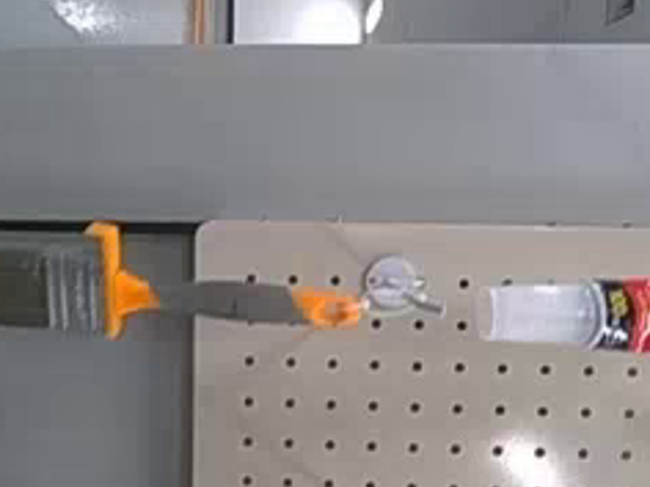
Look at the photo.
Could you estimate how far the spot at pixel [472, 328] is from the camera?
42.0 centimeters
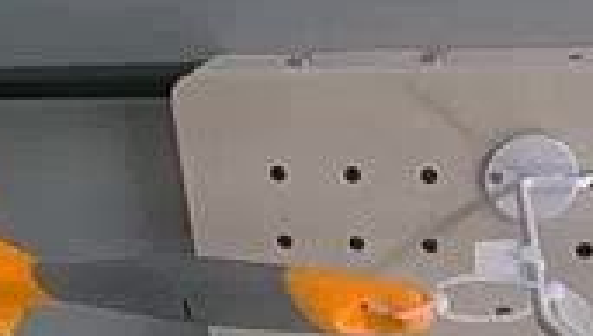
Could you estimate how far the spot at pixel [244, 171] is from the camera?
29.3 centimeters
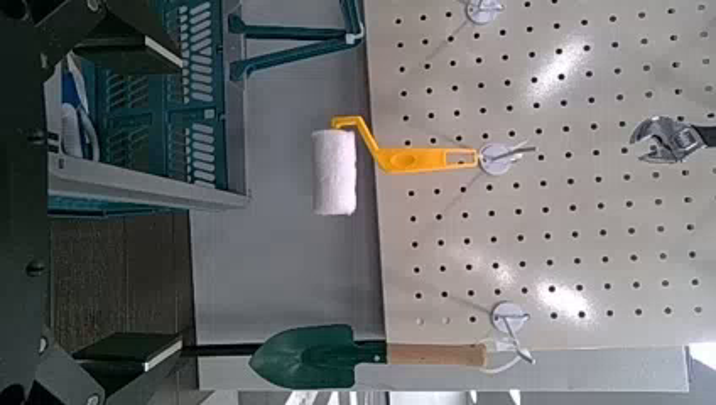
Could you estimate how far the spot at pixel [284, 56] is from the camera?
33.4 centimeters
